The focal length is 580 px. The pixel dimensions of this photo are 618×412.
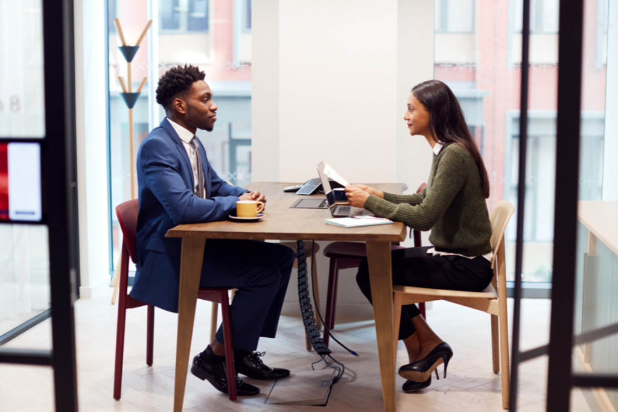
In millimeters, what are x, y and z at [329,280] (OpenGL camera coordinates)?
(103, -371, -2863)

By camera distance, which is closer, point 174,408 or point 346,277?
point 174,408

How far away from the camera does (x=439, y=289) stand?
2.17m

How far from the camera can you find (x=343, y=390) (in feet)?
7.73

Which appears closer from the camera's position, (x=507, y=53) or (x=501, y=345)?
(x=501, y=345)

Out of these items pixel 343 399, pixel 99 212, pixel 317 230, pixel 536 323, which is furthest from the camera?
pixel 99 212

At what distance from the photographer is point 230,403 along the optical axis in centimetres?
223

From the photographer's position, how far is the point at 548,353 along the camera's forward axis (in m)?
1.08

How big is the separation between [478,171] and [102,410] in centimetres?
169

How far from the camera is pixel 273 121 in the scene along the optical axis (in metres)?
3.60

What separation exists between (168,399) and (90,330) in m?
1.05

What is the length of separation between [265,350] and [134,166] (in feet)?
6.05

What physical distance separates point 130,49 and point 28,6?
2.43 metres

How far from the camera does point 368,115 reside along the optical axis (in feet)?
11.0

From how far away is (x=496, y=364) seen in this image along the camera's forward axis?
8.30 feet

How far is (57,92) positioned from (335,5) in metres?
2.45

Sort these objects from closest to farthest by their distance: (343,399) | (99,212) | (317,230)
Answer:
(317,230)
(343,399)
(99,212)

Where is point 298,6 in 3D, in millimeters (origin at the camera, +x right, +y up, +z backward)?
(-60, 1139, -3299)

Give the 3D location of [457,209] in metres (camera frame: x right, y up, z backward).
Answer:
(0.57, -0.01, -2.23)

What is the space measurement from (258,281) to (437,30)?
2.32 m

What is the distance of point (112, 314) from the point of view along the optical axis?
3406 millimetres

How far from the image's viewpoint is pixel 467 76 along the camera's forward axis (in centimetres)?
376

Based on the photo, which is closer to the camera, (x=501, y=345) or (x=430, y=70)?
(x=501, y=345)
